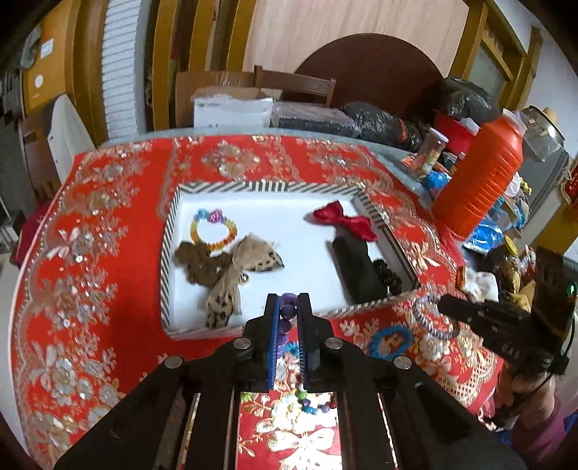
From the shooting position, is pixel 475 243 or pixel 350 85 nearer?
pixel 475 243

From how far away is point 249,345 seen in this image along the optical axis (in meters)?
0.077

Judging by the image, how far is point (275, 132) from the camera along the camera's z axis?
59.7 centimetres

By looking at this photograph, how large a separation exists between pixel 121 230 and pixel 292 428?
1.145 feet

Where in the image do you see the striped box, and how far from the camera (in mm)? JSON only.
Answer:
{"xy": [166, 253], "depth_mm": 235}

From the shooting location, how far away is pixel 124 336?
184 millimetres

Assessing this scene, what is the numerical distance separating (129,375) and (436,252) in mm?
547

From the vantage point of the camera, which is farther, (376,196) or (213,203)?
(376,196)

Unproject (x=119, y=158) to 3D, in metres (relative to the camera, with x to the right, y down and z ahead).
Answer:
(-0.410, -0.203, 0.390)

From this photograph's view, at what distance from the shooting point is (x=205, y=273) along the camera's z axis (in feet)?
0.794

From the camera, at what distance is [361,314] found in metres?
0.271

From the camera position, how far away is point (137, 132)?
2.695ft

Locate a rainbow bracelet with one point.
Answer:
(213, 231)

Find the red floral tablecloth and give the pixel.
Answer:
(90, 289)

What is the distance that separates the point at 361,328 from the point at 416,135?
1.072 metres

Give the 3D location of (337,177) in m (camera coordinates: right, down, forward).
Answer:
(0.109, -0.150, 0.487)

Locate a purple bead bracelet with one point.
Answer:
(287, 318)

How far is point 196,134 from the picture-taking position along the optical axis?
502 millimetres

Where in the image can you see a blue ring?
(390,341)

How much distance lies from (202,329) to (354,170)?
50.6 centimetres

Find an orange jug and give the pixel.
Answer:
[477,180]

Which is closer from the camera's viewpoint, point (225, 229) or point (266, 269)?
point (266, 269)

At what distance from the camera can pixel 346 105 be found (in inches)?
31.66
